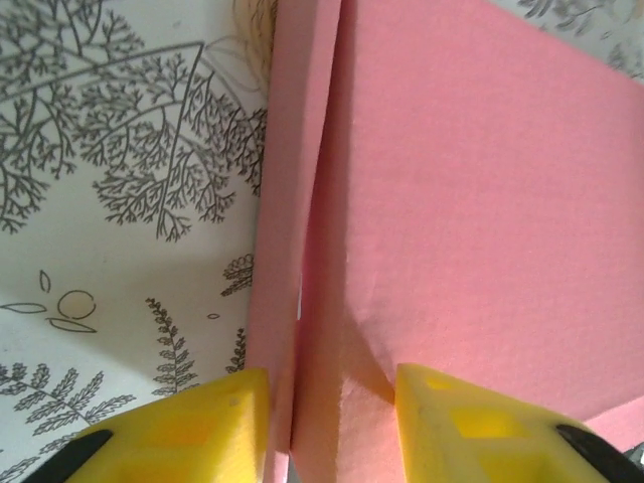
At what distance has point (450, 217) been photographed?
0.110 metres

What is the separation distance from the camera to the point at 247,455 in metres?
0.070

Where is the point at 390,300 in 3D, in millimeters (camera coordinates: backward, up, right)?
(-98, -15, 16)

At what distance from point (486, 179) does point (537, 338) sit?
61mm

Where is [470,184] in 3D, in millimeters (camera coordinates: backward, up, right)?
(-116, 17, 43)

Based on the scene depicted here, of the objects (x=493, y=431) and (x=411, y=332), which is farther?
(x=411, y=332)

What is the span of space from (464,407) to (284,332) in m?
0.039

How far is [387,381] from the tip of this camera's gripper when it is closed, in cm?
1.4

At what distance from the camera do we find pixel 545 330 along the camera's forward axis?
0.140 meters

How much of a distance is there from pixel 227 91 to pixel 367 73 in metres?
0.035

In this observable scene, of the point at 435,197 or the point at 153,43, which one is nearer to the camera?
the point at 153,43

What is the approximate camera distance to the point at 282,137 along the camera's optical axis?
9.1cm

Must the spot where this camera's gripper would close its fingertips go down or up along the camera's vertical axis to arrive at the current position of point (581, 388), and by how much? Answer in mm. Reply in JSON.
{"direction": "down", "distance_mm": 24}

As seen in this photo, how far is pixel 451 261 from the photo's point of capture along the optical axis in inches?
4.35

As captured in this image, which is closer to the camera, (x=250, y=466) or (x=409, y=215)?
(x=250, y=466)

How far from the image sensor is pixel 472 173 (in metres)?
0.117

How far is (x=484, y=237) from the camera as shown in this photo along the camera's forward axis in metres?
0.119

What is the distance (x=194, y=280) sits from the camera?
105 mm

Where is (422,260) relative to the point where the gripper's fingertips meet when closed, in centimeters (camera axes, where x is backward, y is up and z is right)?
(-1.0, 3.0, 2.4)

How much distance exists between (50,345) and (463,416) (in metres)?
0.090

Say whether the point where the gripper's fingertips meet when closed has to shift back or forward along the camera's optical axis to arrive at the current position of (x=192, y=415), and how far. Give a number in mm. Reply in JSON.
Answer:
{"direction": "back", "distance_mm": 22}

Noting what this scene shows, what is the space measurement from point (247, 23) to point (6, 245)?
7.4 cm

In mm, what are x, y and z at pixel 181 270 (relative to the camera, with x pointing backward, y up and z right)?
(-102, -7, -38)

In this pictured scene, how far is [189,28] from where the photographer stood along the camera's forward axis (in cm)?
9.0

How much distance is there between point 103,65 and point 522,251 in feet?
0.428
